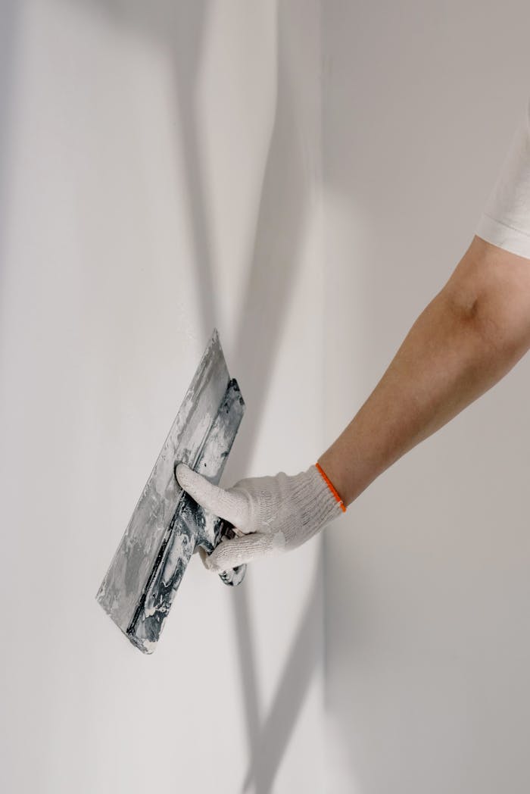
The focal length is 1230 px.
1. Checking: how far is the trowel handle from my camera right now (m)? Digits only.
1.34
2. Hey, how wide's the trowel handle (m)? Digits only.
0.04
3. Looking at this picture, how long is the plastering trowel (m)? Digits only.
0.30
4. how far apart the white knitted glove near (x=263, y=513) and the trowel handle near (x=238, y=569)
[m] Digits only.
0.10
